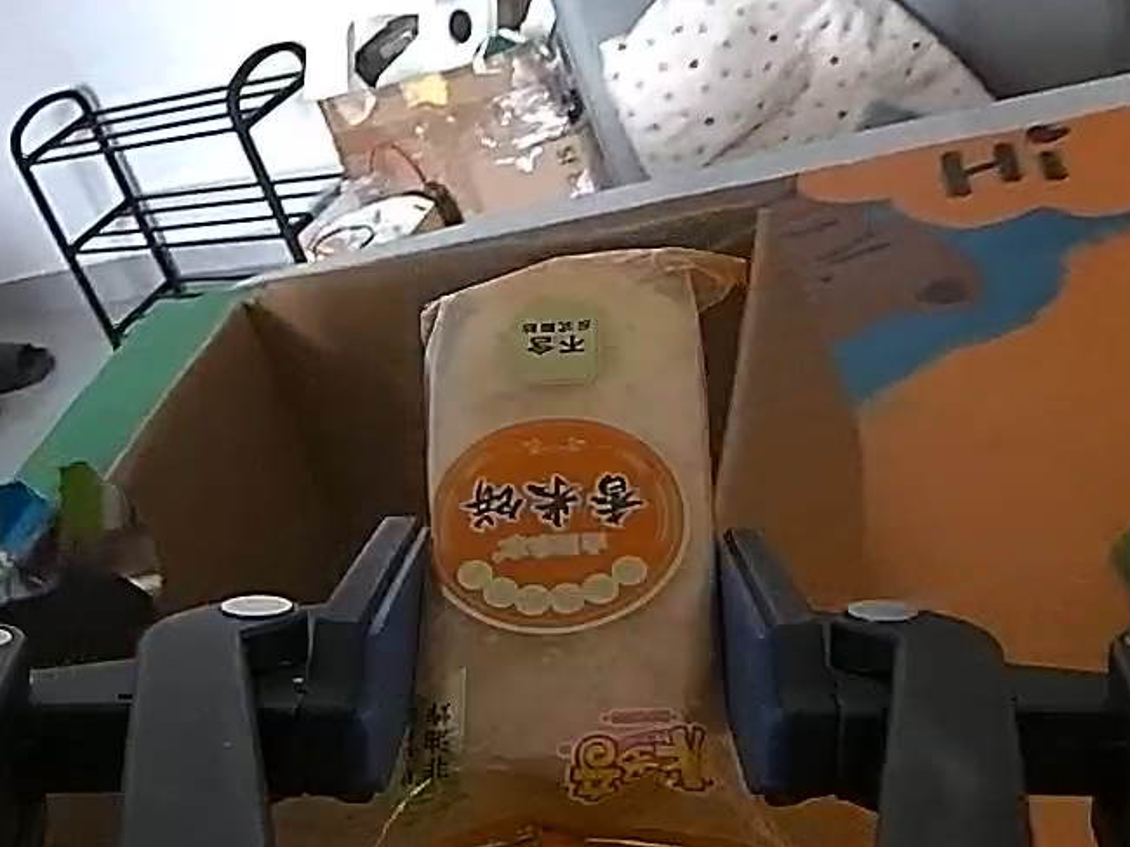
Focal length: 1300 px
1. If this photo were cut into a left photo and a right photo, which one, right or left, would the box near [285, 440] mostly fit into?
left
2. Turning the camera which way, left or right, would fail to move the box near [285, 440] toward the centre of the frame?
right
